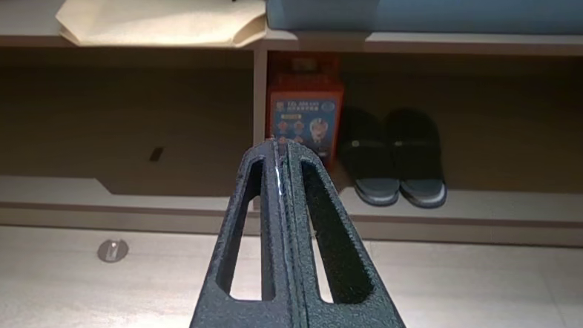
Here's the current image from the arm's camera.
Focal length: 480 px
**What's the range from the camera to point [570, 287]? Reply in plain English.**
The camera is separated from point [570, 287] by 92.1 centimetres.

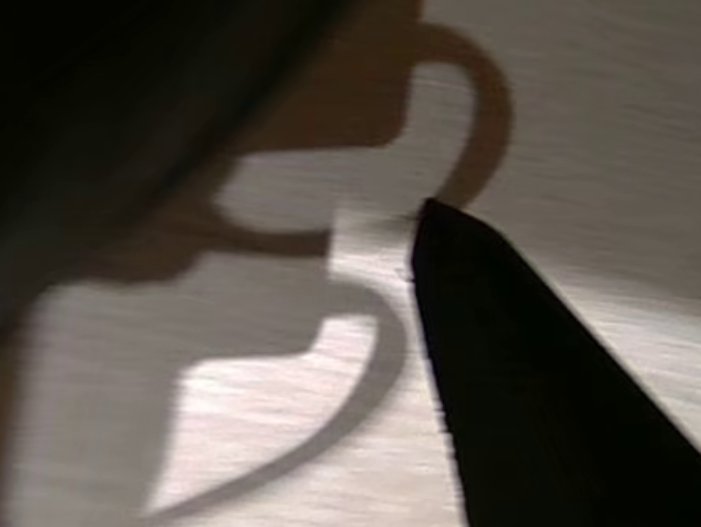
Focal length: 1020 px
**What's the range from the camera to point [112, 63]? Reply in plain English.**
The camera is separated from point [112, 63] by 16.3 centimetres.

